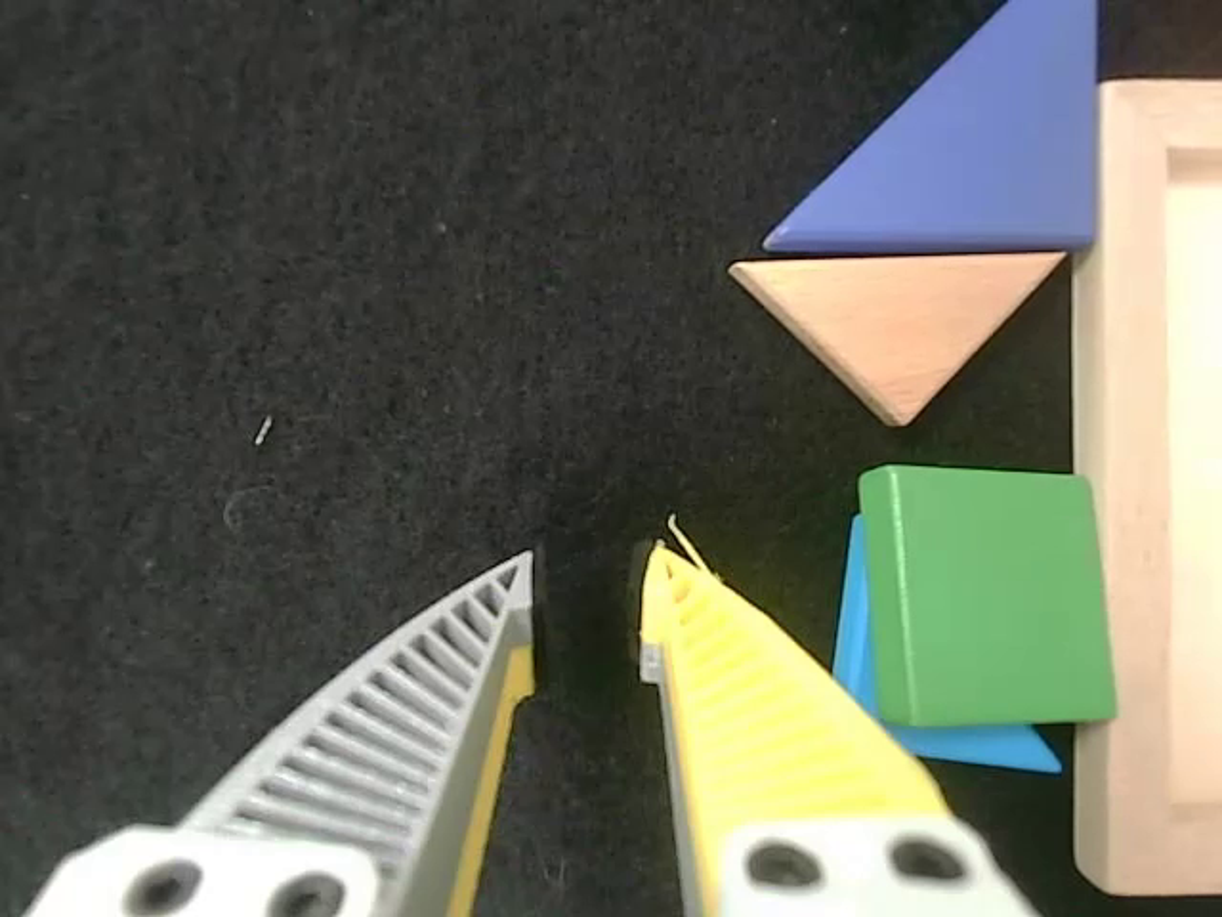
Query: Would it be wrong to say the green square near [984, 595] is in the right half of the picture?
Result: No
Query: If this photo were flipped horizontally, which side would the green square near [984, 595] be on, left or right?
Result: Left
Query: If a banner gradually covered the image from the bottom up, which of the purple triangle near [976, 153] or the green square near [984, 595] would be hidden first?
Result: The green square
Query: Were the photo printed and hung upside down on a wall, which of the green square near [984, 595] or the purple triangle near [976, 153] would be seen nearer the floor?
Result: The purple triangle
